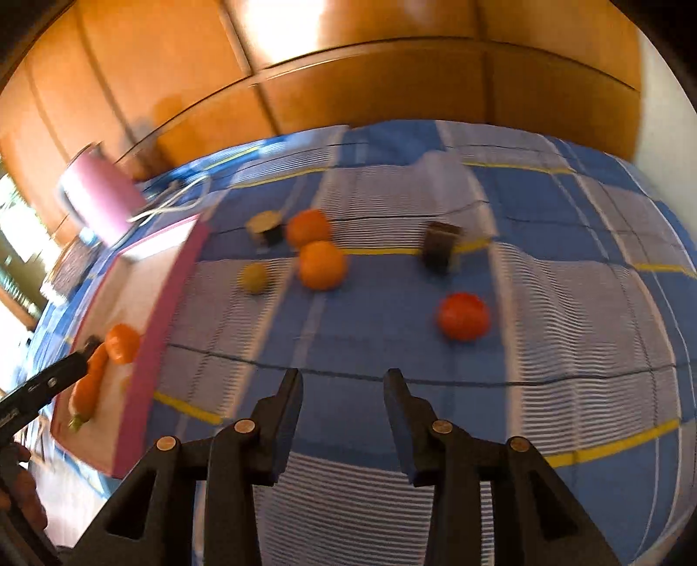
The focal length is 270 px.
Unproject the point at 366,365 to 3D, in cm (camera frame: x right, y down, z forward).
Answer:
(1.4, 3.7, 15.8)

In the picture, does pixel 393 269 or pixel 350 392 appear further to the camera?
pixel 393 269

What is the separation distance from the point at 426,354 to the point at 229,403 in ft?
0.43

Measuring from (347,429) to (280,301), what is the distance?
113 mm

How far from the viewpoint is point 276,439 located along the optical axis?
7.3cm

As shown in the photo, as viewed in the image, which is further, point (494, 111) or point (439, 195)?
point (494, 111)

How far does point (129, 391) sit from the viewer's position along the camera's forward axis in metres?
0.15

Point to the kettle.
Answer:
[97, 203]

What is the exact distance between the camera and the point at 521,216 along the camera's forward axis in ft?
0.67

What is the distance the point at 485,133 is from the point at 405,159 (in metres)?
0.15

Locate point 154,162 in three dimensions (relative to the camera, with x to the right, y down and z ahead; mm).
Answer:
(-472, -355, 478)

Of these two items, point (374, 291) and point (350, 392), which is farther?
point (374, 291)

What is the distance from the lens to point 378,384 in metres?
0.15

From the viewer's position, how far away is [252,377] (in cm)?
17.0

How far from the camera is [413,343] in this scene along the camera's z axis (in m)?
0.16

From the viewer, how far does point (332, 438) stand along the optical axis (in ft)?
0.44

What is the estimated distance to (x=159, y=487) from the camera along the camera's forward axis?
0.04m

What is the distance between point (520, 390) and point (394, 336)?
0.09m

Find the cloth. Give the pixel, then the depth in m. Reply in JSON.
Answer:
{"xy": [349, 340], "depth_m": 0.172}
